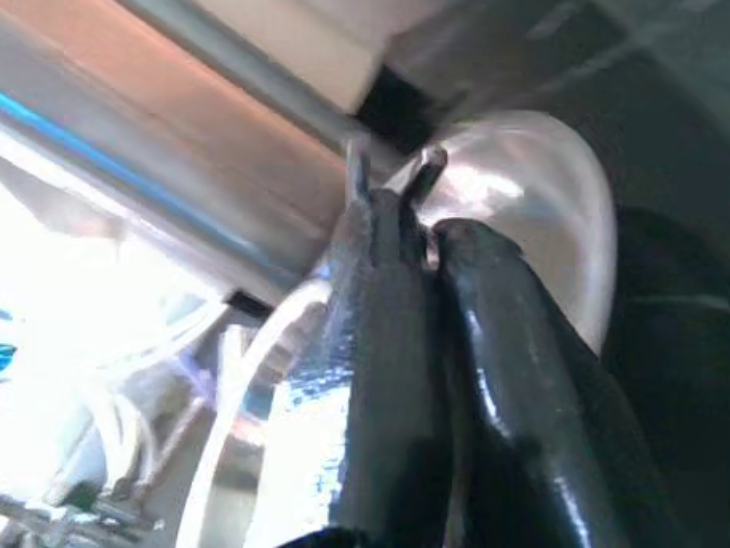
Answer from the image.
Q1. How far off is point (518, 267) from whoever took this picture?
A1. 0.075 m

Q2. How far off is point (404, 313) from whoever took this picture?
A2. 0.067 m

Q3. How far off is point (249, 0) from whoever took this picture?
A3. 0.351 m

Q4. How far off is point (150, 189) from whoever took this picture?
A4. 0.285 m

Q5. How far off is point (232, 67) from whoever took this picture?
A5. 0.278 m

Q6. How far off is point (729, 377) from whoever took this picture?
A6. 0.128 m

